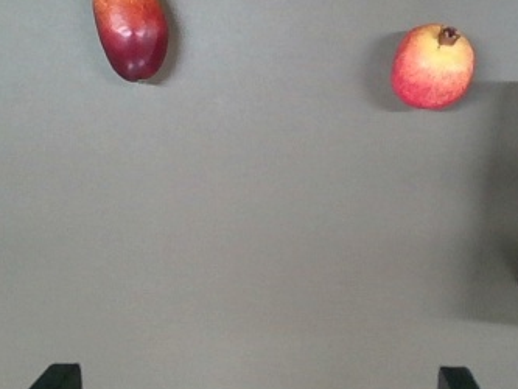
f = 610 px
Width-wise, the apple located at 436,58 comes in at 2.9 inches.
